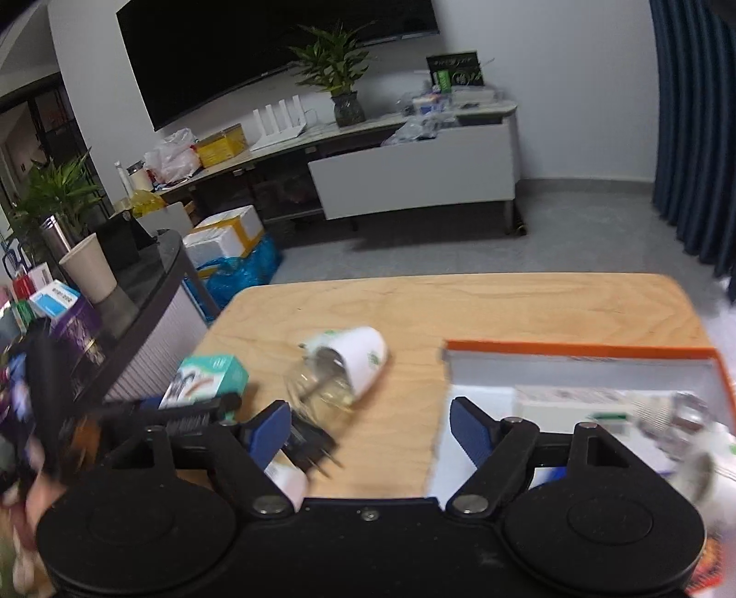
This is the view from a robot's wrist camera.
The black plug at pixel <313, 444> lies at roughly 24 cm from the camera.
The distance between the lens and the white box at pixel <571, 405> is 17 cm.
Between the white pill bottle at pixel <288, 479> and point <259, 265>, the one more in the foreground is the white pill bottle at pixel <288, 479>.
